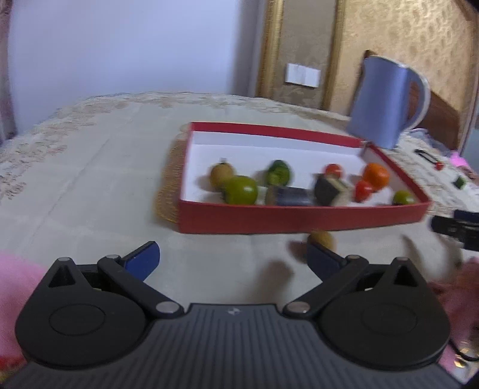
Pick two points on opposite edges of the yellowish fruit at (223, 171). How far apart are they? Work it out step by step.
True size ≈ 2.9 cm
Edge pixels: (211, 184), (230, 164)
Size in pixels = sqrt((230 - 211)^2 + (184 - 164)^2) = 28 px
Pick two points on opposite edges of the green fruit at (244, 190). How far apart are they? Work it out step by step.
True size ≈ 3.0 cm
Edge pixels: (223, 190), (257, 190)
Size in pixels = 257 - 223 = 34 px
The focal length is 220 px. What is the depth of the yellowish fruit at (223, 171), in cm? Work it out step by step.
Depth = focal length * true size / size in pixels = 220 * 2.9 / 28 = 22.8 cm
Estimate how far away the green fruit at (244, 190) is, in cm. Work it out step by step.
Depth = focal length * true size / size in pixels = 220 * 3.0 / 34 = 19.4 cm
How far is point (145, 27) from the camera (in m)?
0.696
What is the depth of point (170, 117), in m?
0.437
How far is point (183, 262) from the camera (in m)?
0.157
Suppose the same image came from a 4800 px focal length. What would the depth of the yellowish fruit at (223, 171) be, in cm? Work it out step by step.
Depth = focal length * true size / size in pixels = 4800 * 2.9 / 28 = 497.1 cm
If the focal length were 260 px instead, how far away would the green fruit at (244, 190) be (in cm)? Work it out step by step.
Depth = focal length * true size / size in pixels = 260 * 3.0 / 34 = 22.9 cm
